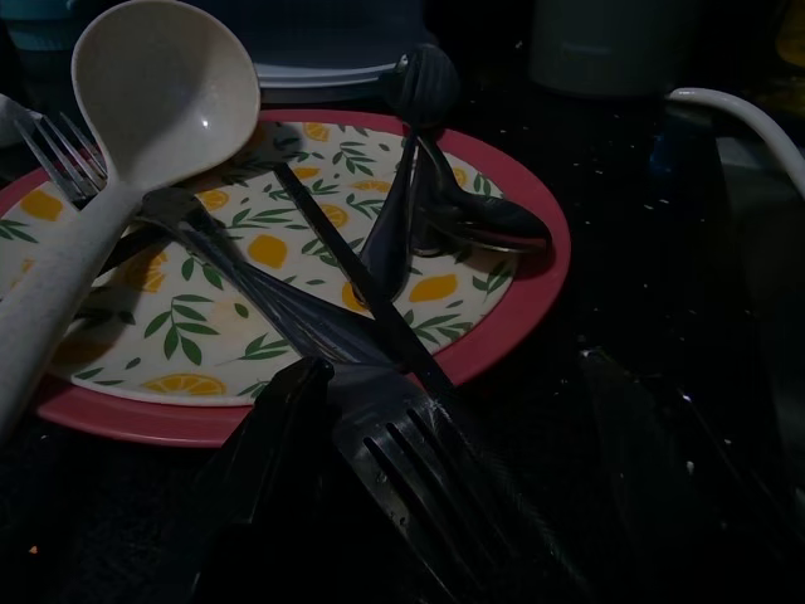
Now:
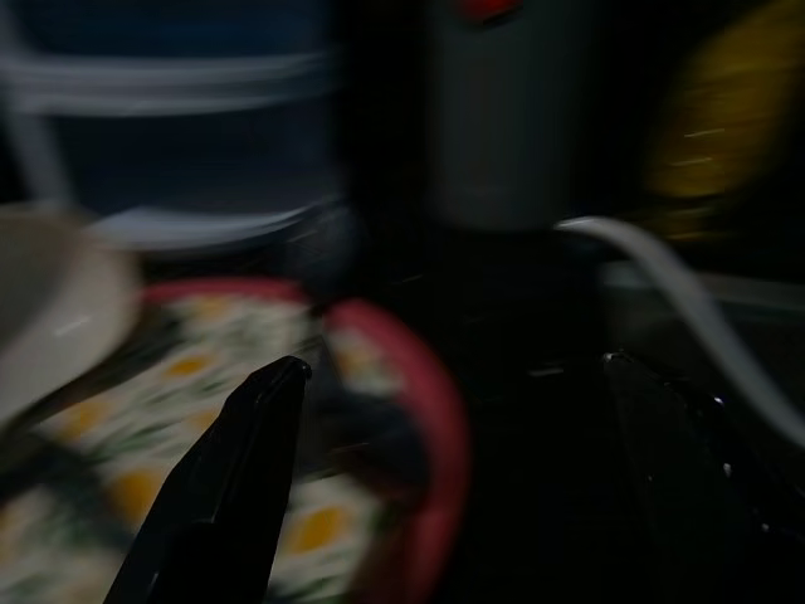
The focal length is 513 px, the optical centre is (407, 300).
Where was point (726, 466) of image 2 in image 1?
on the gripper
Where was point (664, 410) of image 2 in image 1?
on the gripper
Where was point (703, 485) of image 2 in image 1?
on the gripper
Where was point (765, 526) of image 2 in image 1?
on the gripper
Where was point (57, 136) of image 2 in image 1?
out of view
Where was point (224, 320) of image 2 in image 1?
[335, 141]
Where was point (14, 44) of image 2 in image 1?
out of view
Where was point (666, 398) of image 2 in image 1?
on the gripper
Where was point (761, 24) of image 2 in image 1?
out of view
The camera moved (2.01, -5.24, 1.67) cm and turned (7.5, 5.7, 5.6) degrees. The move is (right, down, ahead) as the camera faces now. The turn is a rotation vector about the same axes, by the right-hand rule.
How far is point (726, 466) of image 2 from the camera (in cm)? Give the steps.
Match in image 1: it moves with the camera, so can't triangulate
Depth ~ 6.9 cm
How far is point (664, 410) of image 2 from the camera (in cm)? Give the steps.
Match in image 1: it moves with the camera, so can't triangulate
Depth ~ 8.3 cm
